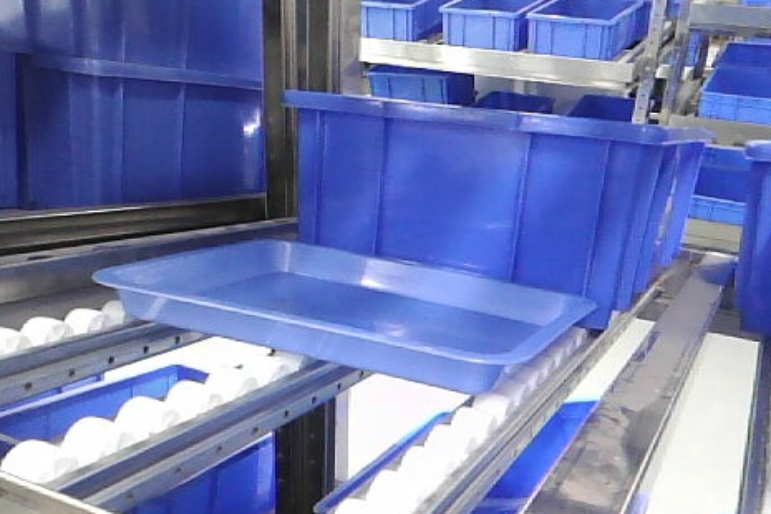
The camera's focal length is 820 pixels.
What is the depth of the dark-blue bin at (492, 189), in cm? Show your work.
Real size ≈ 14.2 cm
Edges: (484, 273), (500, 112)
Size in the image = √((500 - 484)² + (273 - 112)²) = 162 px
Distance = focal length · real size / size in the image = 820 · 14.2 / 162 = 71.9 cm
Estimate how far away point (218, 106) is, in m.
0.934
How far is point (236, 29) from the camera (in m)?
0.975
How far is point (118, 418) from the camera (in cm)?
45.0
